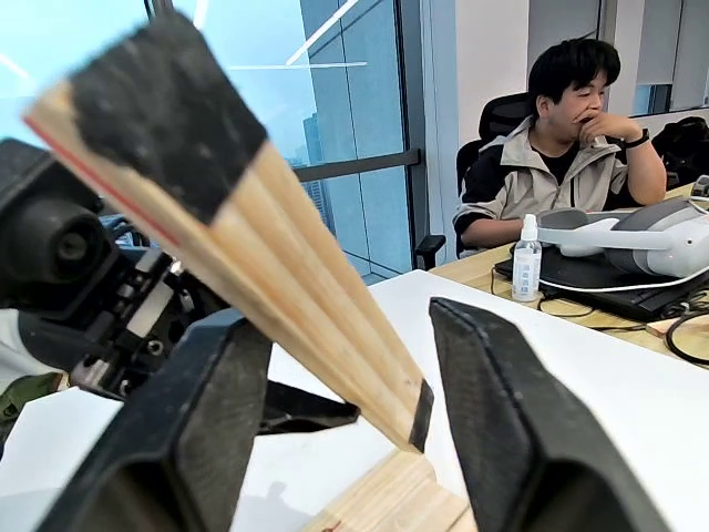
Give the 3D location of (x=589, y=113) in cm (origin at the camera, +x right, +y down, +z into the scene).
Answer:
(63.3, -46.5, 90.5)

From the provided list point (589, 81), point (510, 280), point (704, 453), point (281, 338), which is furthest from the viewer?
point (589, 81)

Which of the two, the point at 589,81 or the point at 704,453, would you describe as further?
the point at 589,81

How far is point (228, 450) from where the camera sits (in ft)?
0.226

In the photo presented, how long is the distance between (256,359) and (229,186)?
0.147ft

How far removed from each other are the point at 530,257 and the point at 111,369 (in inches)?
22.20

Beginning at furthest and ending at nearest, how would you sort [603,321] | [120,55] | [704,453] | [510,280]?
[510,280], [603,321], [704,453], [120,55]

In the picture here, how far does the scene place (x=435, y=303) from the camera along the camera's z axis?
10.1cm

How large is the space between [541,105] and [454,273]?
2.029 ft

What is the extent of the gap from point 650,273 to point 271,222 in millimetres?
655

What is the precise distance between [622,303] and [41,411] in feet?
2.647

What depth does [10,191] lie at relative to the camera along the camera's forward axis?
86 millimetres

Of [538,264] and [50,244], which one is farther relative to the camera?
[538,264]

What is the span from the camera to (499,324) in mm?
73

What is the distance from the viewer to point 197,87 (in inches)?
2.26

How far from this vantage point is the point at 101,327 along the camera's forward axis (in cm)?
12.2

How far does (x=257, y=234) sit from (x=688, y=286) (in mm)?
671

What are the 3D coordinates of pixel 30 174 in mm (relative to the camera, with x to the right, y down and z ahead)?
(-87, -30, 89)

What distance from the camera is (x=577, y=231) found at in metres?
0.581

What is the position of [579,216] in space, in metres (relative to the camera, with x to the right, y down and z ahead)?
(0.476, -0.147, 0.713)

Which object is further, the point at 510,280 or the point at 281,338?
the point at 510,280

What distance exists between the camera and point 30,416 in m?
0.432

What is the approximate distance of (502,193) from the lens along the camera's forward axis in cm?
103.1
